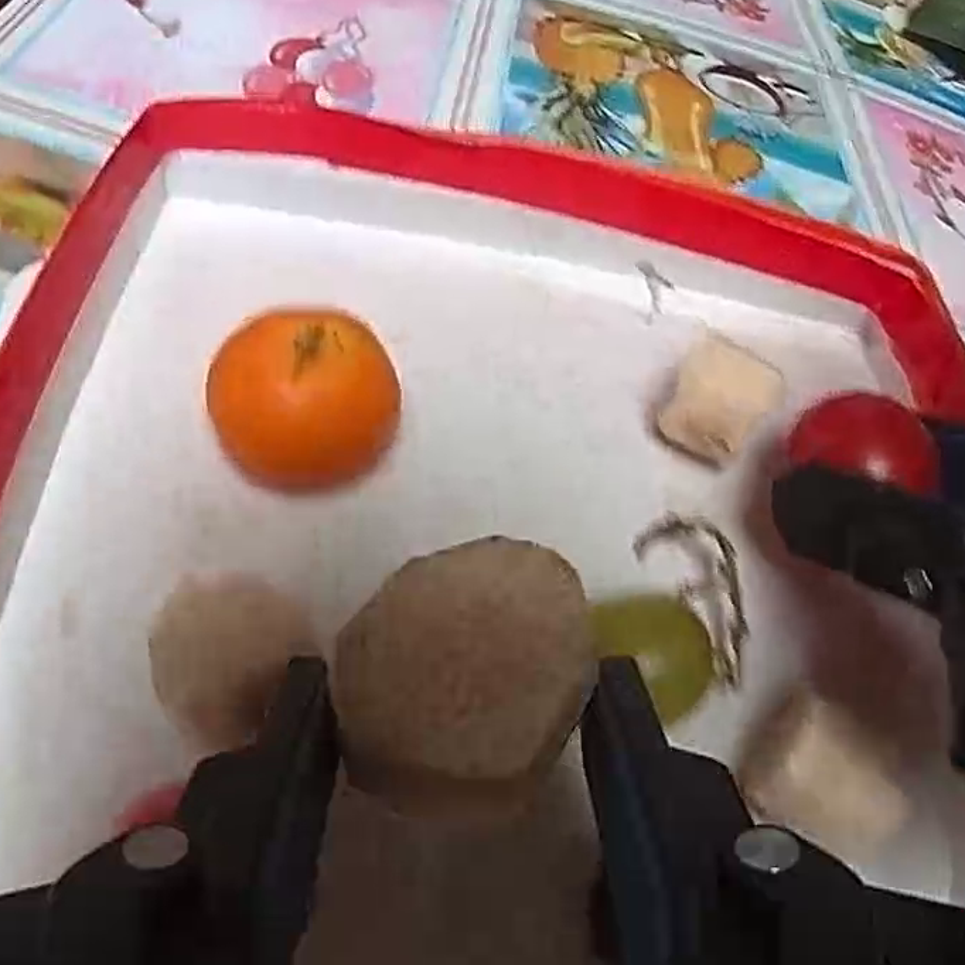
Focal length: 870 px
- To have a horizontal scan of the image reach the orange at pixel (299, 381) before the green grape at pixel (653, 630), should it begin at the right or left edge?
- left
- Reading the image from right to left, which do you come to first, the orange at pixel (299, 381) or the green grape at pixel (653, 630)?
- the green grape
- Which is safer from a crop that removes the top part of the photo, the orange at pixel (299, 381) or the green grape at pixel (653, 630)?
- the green grape
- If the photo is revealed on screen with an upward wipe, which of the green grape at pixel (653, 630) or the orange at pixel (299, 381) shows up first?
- the green grape
